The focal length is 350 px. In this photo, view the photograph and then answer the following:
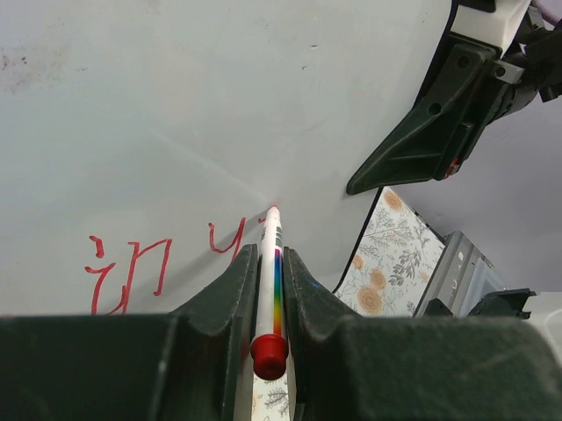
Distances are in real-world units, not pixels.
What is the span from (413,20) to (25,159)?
0.669ft

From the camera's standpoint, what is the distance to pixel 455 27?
0.745 ft

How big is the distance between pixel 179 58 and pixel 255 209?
100 mm

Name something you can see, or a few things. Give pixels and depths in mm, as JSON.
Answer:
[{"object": "board", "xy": [176, 105], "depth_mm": 138}]

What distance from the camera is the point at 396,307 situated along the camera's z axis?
0.480 meters

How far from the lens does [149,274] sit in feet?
0.603

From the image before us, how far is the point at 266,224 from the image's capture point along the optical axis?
0.184 m

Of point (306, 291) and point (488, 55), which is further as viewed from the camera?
point (488, 55)

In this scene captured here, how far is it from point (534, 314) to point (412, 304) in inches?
6.93

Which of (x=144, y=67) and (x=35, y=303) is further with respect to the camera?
(x=35, y=303)

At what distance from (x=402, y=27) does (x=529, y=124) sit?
0.438 meters

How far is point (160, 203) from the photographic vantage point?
161 millimetres

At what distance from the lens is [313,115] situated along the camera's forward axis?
0.190 meters

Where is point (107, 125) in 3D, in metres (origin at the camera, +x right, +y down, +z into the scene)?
(-0.061, -0.032, 0.125)

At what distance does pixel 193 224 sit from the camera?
0.597 feet

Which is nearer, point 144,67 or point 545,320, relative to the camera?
point 144,67

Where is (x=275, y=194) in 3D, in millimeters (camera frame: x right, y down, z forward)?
(1, -12, 211)

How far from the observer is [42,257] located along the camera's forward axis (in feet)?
0.457
